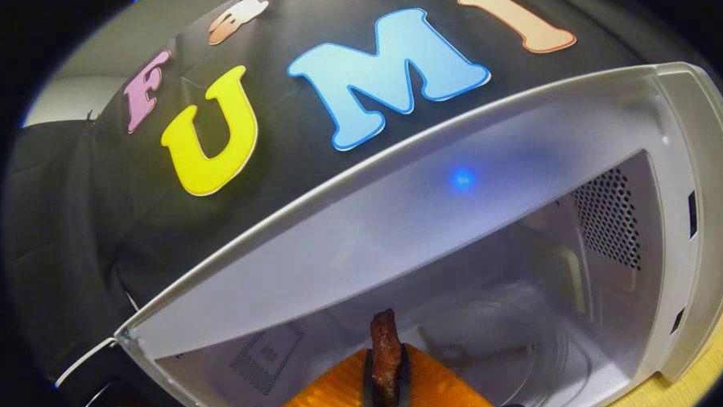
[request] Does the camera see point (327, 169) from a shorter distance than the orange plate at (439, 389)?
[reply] no
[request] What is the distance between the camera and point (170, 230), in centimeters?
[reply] approx. 54.1 cm
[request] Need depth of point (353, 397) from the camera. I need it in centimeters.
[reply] approx. 7.6 cm
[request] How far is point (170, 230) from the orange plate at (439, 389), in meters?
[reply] approx. 0.696 m
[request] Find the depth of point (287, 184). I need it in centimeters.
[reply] approx. 49.9 cm
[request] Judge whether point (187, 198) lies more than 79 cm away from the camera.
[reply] no
